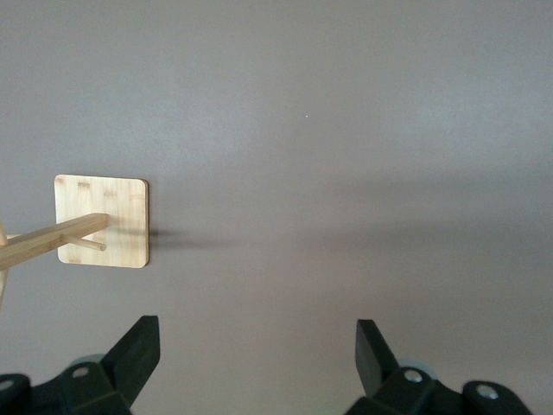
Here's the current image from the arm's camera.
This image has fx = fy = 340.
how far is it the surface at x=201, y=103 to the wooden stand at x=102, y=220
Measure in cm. 26.1 centimetres
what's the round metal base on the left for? the base on the left isn't round metal, it's a squarish piece of light wood with rounded corners.
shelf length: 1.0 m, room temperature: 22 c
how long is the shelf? 1.0 m
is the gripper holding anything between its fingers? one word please no
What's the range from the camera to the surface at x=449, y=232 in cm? Somewhere near 58.8 centimetres.
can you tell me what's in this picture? a light wooden stand with pegs and a squarish base sits at the left on a plain grey surface, with two black gripper fingers at the bottom.
